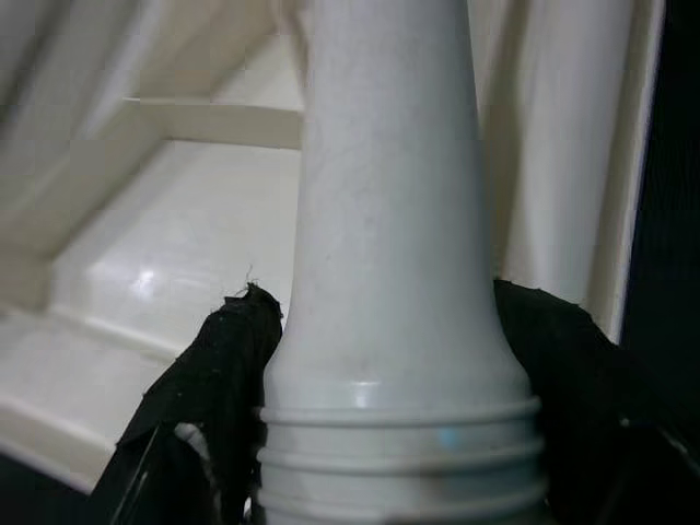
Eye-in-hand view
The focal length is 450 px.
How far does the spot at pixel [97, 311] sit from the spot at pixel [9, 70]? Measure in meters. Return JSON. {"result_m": 0.131}
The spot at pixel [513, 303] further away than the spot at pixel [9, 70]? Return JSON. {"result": false}
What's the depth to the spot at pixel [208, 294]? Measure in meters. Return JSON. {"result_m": 0.198}
